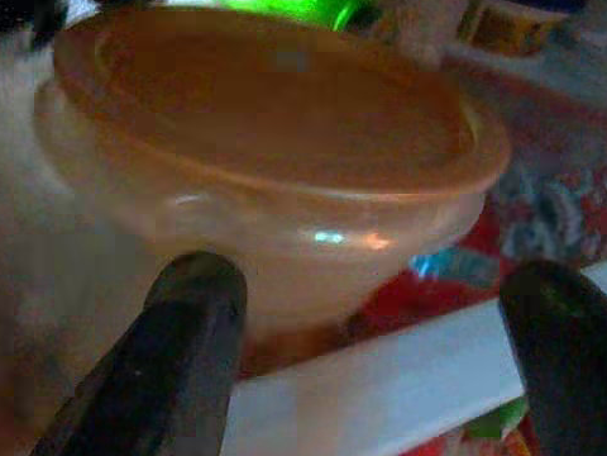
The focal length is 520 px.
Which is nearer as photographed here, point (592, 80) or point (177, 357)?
point (177, 357)

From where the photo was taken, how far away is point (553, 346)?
0.078m

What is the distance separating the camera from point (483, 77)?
0.372 meters

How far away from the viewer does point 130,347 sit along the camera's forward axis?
0.222ft

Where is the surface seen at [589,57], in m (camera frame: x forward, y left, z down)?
(0.405, -0.230, -0.137)

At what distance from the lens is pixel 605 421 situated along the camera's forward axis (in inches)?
2.46

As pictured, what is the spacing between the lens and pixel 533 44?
1.259ft

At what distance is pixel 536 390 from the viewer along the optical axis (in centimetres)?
8.2

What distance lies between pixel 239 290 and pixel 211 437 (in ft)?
0.080

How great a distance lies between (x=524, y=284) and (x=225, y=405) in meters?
0.057

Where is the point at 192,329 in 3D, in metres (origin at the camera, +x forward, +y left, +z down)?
(0.073, 0.015, 0.014)

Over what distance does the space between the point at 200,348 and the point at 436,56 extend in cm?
28.8

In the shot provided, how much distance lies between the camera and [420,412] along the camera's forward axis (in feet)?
0.507

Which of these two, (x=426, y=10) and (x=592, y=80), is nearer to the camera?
(x=426, y=10)

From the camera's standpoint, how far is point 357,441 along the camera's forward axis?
14.4cm

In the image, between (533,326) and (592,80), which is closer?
(533,326)

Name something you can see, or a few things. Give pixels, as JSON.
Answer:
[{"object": "orange bowl", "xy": [276, 142]}]

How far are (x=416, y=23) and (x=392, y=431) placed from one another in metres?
0.233
